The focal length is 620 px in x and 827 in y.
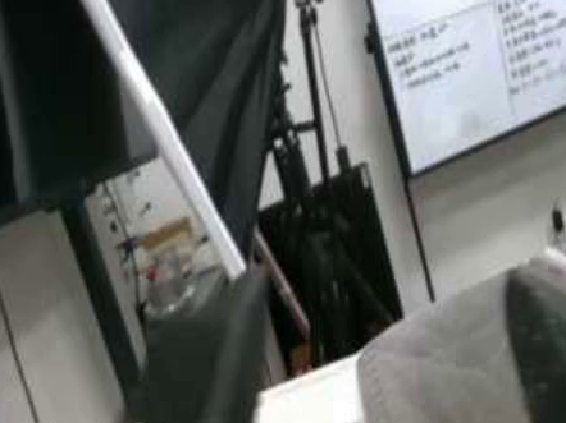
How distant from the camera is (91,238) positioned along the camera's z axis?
1.340 m

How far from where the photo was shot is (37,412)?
1066 millimetres

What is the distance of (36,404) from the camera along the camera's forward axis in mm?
1064

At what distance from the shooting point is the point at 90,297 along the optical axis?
1.325m

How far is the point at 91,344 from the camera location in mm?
1296

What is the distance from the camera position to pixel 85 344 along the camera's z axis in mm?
1270
